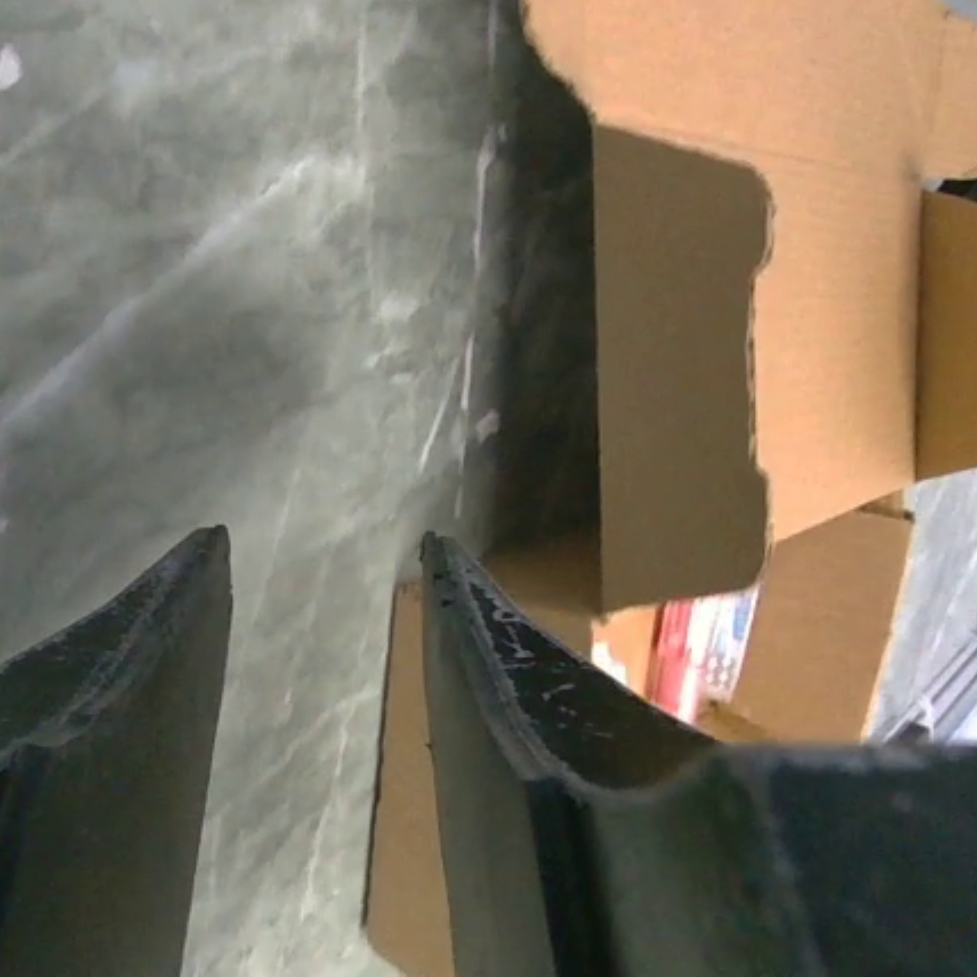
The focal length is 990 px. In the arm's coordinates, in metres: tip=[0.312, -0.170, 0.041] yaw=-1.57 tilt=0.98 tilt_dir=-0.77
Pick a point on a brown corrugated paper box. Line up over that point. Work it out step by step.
Brown corrugated paper box: pixel (813, 291)
Spot straight below the gripper: (203, 505)
Gap right in the picture ≈ 0.147 m
Gap up in the picture ≈ 0.031 m
Picture right, in the arm's axes = (cos(yaw), sin(yaw)) = (cos(-1.57), sin(-1.57)) = (0.001, -1.000)
Picture up, in the arm's axes = (-sin(yaw), cos(yaw)) = (1.000, 0.001)
Move = gap right × picture right + gap up × picture up = 0.147 × (0.001, -1.000) + 0.031 × (1.000, 0.001) = (0.031, -0.147) m
Goal = tip + move = (0.312, -0.170) + (0.031, -0.147) = (0.343, -0.317) m
Length of the move = √(0.031² + (-0.147)²) = 0.150 m
Lined up before the move (within 0.02 m)? 0.150 ≥ 0.02, so no
